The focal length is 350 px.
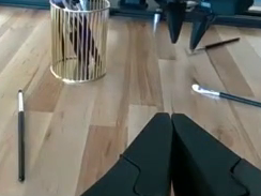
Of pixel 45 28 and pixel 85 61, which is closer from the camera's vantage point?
pixel 85 61

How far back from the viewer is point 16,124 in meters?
0.388

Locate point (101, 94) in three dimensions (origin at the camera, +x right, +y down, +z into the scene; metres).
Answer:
(-0.038, -0.005, 0.454)

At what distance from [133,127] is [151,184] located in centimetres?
33.7

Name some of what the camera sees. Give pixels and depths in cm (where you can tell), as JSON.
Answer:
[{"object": "dark brush", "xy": [221, 41], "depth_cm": 65.5}, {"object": "small clear cup", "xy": [79, 36]}]

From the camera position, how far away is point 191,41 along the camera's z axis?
0.566 m

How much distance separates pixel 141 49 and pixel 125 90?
142 mm

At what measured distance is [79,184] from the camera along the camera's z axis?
32.2 centimetres

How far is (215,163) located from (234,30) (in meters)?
0.696

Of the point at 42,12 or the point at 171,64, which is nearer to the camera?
the point at 171,64

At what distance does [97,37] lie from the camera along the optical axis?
1.504 ft

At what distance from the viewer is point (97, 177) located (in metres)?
0.331

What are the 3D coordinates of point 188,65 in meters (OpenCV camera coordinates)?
(0.093, -0.052, 0.549)

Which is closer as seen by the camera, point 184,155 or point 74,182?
point 184,155

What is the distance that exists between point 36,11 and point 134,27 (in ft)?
0.688

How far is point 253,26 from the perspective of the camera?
747 millimetres

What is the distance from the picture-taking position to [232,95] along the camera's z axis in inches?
18.54

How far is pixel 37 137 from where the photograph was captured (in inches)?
14.69
